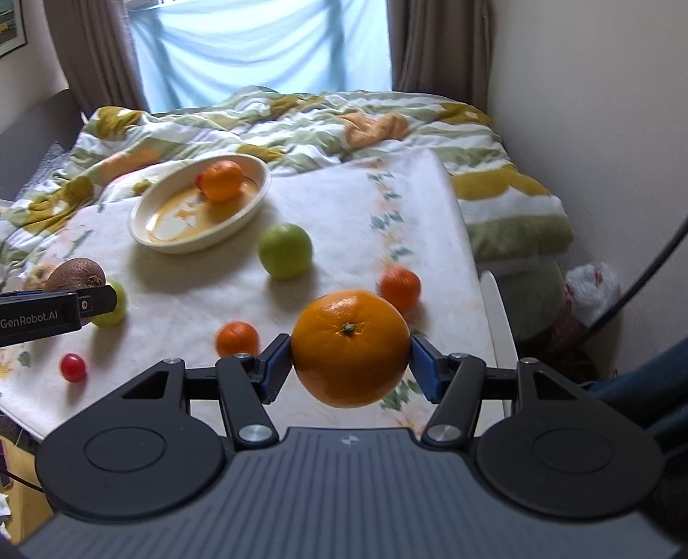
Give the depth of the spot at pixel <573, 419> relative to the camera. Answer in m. ~0.051 m.
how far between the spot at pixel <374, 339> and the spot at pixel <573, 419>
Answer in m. ~0.077 m.
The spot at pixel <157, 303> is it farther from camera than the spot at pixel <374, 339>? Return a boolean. True
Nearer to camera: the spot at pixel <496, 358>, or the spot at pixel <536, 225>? The spot at pixel <496, 358>.
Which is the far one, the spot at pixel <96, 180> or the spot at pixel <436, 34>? The spot at pixel <436, 34>.
